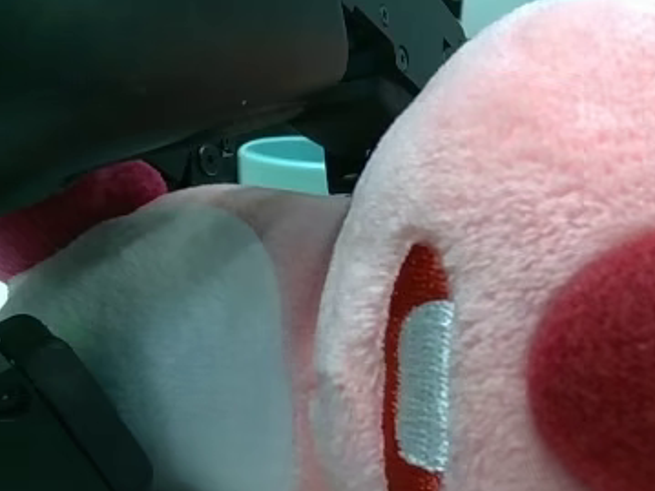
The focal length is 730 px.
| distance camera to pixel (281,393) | 0.08 m |
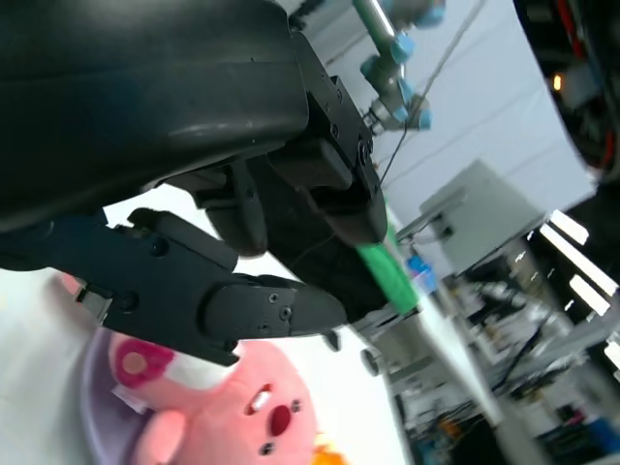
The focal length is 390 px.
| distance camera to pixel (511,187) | 1.37 m |
